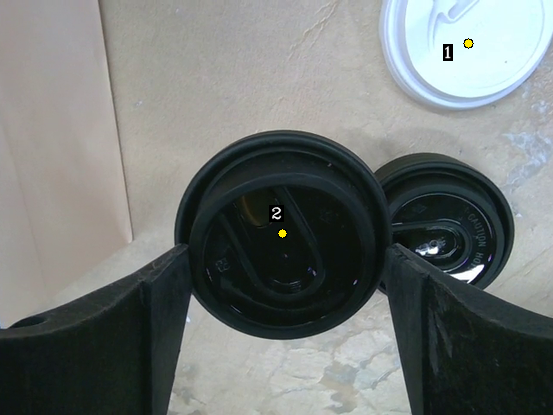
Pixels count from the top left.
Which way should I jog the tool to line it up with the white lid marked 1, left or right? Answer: right
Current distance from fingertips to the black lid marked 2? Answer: 0.9cm
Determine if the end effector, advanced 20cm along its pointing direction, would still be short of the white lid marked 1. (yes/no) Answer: no
